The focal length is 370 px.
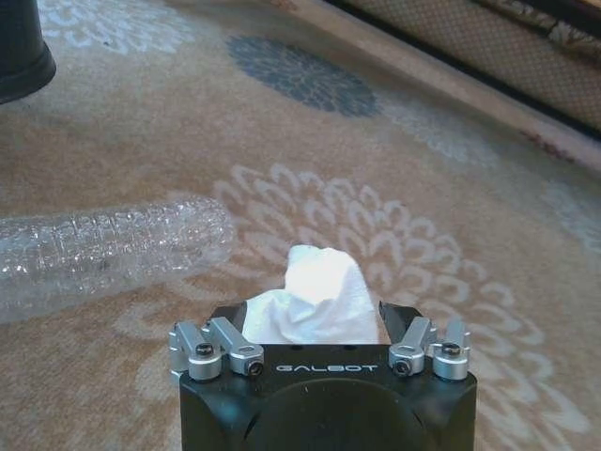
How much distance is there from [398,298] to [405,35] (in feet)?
5.58

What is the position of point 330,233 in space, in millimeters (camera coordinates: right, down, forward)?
(40, 6, 428)

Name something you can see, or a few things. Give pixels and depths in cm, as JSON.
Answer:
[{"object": "white paper wad", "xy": [315, 303], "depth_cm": 26.7}, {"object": "bottle", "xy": [104, 248], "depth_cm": 24.0}]

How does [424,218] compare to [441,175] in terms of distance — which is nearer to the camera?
[424,218]

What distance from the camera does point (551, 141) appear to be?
1.28 meters

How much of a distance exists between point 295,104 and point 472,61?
138.7 cm

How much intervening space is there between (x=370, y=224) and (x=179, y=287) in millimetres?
262

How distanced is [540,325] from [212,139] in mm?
474

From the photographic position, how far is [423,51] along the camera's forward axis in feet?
5.65

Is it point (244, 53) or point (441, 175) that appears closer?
point (441, 175)

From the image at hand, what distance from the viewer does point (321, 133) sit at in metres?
0.62

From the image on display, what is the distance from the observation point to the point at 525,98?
1.69 m

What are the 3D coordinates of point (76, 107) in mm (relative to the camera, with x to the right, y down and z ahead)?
(-258, -142, 429)

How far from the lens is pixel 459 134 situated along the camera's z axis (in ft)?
3.02

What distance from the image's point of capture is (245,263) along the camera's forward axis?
346 millimetres

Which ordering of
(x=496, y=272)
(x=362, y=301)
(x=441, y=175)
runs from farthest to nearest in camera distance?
(x=441, y=175) > (x=496, y=272) > (x=362, y=301)

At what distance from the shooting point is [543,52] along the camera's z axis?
60.88 inches

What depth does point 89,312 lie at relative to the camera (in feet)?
0.85
